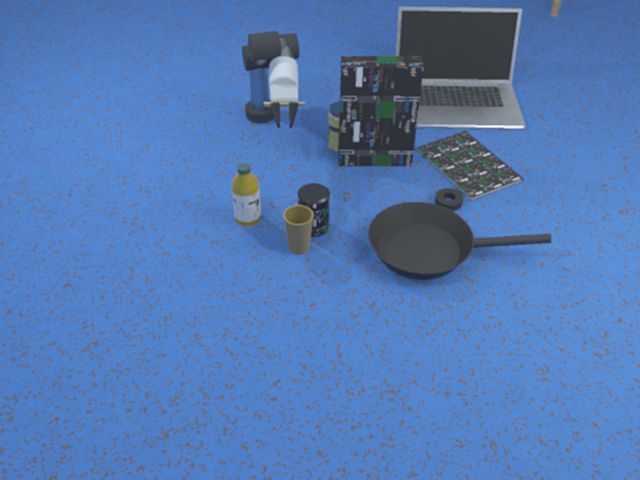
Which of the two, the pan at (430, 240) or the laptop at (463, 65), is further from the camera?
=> The laptop
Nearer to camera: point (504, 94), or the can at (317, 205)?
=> The can at (317, 205)
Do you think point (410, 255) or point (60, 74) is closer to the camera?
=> Point (410, 255)
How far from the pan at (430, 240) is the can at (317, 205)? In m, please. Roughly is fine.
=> 0.3 metres
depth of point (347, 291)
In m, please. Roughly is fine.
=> 1.6 metres
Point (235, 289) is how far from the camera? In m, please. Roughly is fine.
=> 1.6 metres
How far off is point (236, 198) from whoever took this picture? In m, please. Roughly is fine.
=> 1.7 metres
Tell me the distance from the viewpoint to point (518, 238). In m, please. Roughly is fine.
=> 1.6 metres
